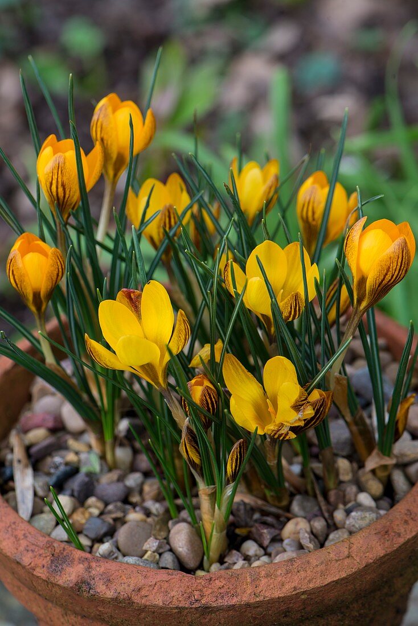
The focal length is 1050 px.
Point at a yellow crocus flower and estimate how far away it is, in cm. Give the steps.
Pixel: (271, 399)
Opposite edges: (224, 378), (323, 418)
Apparent size = √((323 − 224)² + (418 − 378)²) = 107 px
Physical size ≈ 4.3 cm
Distance = focal length × physical size ÷ apparent size = 1050 × 4.3 ÷ 107 = 42.2 cm
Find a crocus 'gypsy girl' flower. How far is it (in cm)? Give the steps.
Pixel: (140, 333)
Opposite edges: (126, 370), (158, 283)
Apparent size = √((158 − 126)² + (370 − 283)²) = 93 px
Physical size ≈ 3.6 cm
Distance = focal length × physical size ÷ apparent size = 1050 × 3.6 ÷ 93 = 40.6 cm
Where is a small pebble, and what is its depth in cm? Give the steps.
Pixel: (186, 544)
Opposite edges: (176, 524), (196, 567)
Apparent size = √((196 − 176)² + (567 − 524)²) = 47 px
Physical size ≈ 2.1 cm
Distance = focal length × physical size ÷ apparent size = 1050 × 2.1 ÷ 47 = 46.9 cm
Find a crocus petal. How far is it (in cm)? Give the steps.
Pixel: (388, 271)
Opposite edges: (365, 305), (406, 242)
Apparent size = √((406 − 365)² + (305 − 242)²) = 75 px
Physical size ≈ 2.9 cm
Distance = focal length × physical size ÷ apparent size = 1050 × 2.9 ÷ 75 = 40.6 cm
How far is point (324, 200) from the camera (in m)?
0.48
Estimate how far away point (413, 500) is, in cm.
46.0
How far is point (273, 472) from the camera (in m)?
0.48
